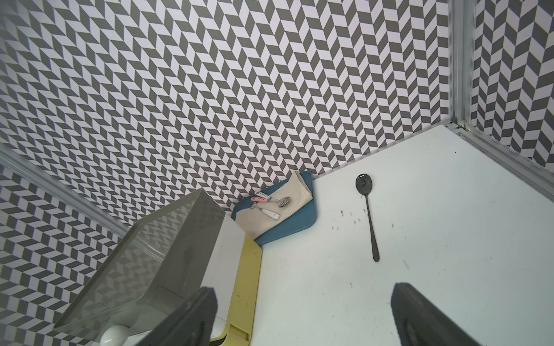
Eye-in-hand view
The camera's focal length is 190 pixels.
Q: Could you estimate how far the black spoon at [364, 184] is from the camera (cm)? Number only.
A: 46.6
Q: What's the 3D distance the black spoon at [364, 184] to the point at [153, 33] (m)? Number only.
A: 0.568
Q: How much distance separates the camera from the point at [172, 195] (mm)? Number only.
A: 674
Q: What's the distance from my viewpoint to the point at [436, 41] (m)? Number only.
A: 0.432
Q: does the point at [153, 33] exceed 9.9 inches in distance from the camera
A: yep
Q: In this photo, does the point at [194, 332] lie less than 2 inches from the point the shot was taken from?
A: nope
